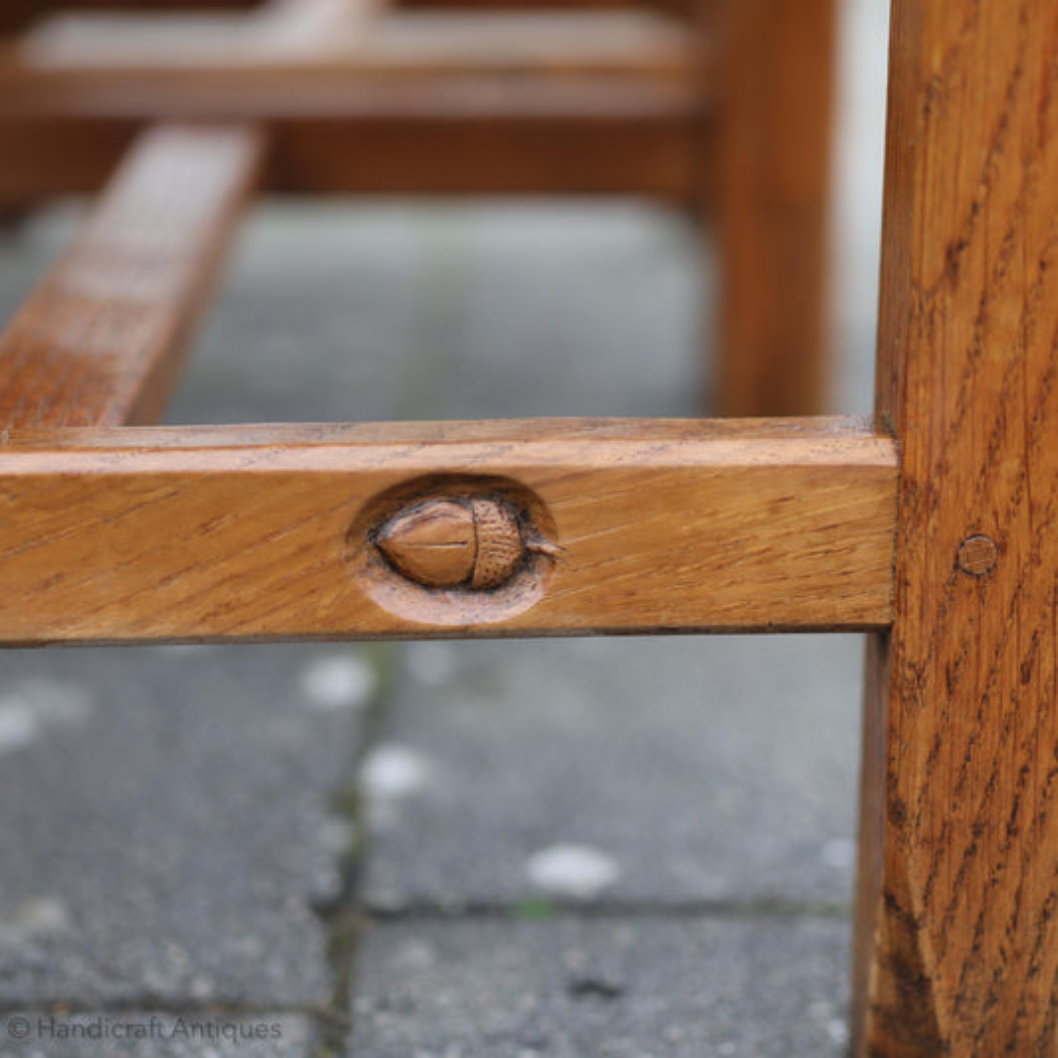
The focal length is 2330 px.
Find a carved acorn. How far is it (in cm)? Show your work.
Pixel: (459, 542)
Opposite edges: (376, 540), (556, 548)
Span in pixels = sqrt((556 - 376)^2 + (548 - 540)^2) = 180 px
Real span: about 3.2 cm
Depth = focal length * real span / span in pixels = 2330 * 3.2 / 180 = 41.4 cm
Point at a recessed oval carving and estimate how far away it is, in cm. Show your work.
Pixel: (455, 550)
Opposite edges: (350, 552), (560, 548)
Span in pixels = sqrt((560 - 350)^2 + (552 - 548)^2) = 210 px
Real span: about 3.8 cm
Depth = focal length * real span / span in pixels = 2330 * 3.8 / 210 = 42.2 cm
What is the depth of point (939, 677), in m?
0.418
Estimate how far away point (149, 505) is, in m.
0.411
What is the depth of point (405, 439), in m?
0.418
